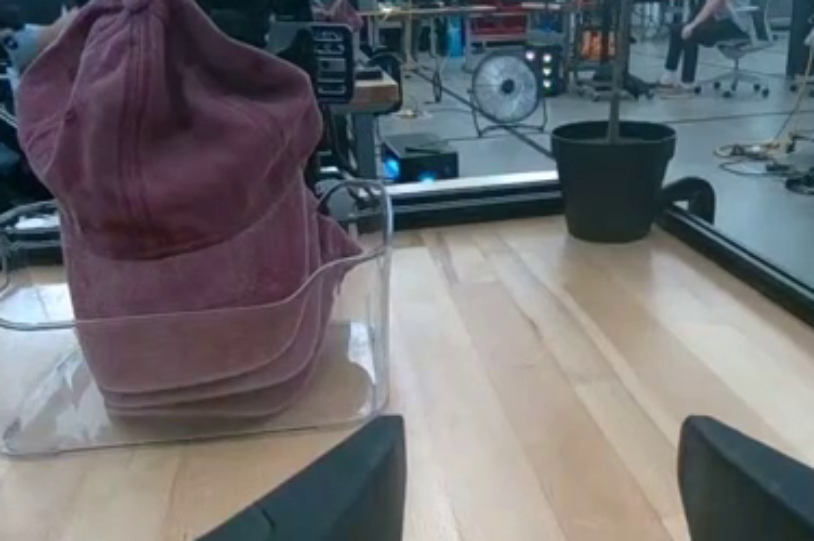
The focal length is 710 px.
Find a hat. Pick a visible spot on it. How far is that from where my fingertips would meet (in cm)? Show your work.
Where the fingertips would meet: at (536, 463), depth ≈ 10.9 cm
Hat: at (169, 117), depth ≈ 37.2 cm
Forward = object depth − fingertip depth = 37.2 − 10.9 = 26.3 cm
Right of the fingertips ≈ -16.9 cm
Down from the fingertips ≈ -13.8 cm
Total distance = √(forward² + right² + down²) = √(26.3² + (-16.9)² + (-13.8)²) = 34.2 cm
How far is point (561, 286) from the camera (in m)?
0.608
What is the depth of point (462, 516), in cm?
34.9
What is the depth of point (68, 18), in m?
0.376
